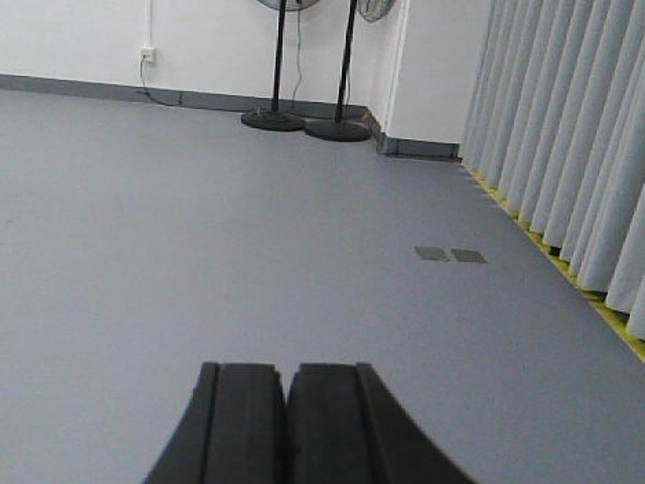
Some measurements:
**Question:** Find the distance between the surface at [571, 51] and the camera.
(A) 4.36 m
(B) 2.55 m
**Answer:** B

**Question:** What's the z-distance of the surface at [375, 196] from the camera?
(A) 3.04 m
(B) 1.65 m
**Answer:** A

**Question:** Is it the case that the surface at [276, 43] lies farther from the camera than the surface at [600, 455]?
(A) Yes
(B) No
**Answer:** A

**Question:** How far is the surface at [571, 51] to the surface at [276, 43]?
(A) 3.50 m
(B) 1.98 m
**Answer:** B

